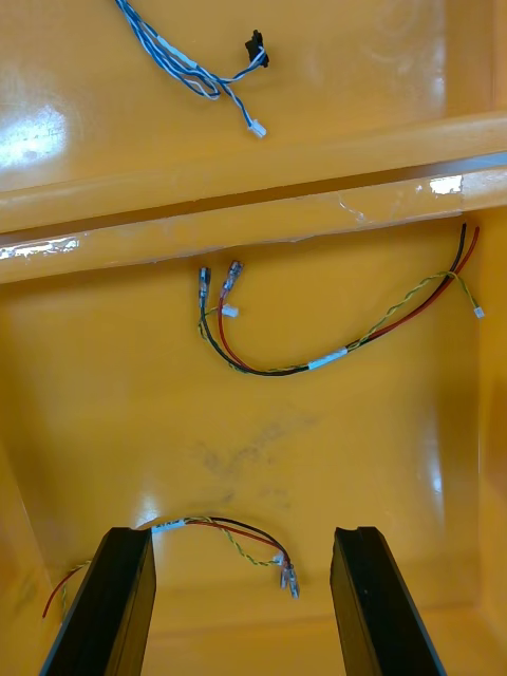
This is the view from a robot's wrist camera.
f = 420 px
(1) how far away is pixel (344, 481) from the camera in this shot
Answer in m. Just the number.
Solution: 0.268
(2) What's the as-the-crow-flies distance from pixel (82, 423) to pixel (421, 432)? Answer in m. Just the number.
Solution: 0.211
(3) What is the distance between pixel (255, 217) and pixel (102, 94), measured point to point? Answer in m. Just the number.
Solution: 0.117
